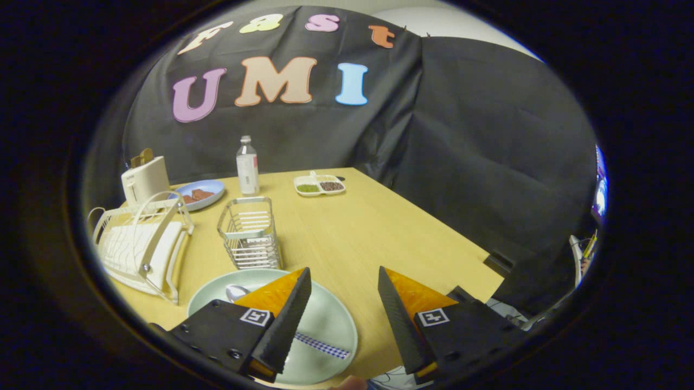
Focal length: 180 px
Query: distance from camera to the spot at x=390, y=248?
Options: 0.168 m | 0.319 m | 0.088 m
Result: 0.319 m
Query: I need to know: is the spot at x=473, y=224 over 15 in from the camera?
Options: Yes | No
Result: Yes
